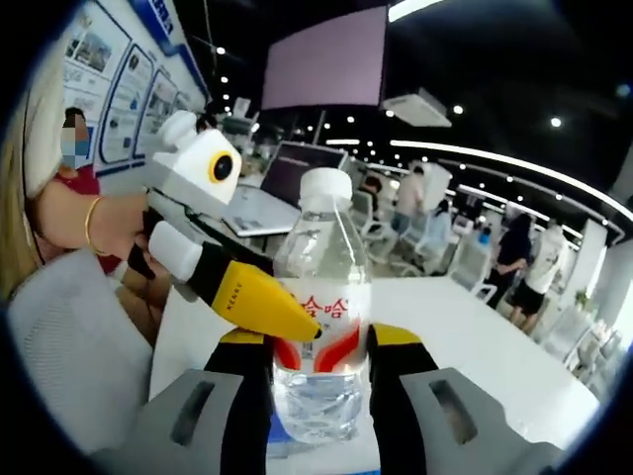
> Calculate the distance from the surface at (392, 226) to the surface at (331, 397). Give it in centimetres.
About 329.1 centimetres
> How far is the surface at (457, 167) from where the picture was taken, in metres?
About 4.216 metres
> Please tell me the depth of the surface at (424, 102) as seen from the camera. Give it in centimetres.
About 220.9 centimetres
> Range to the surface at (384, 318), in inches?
About 19.7 inches
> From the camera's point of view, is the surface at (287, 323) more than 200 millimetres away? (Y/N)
N
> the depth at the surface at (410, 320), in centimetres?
About 51.6 centimetres
